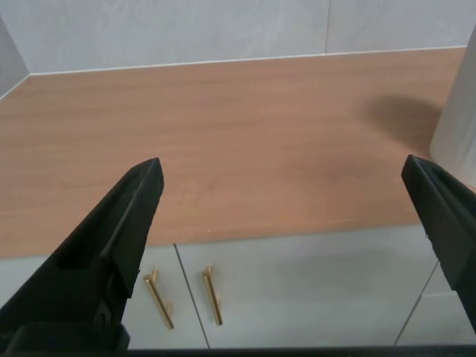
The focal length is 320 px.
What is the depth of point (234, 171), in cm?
49.0
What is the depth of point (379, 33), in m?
0.85
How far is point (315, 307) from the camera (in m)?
0.60
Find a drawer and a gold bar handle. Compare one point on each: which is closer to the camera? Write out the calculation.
Drawer: pixel (315, 291), depth ≈ 55.0 cm
Gold bar handle: pixel (150, 278), depth ≈ 44.6 cm
Compare the depths: 44.6 < 55.0
Closer to the camera: gold bar handle
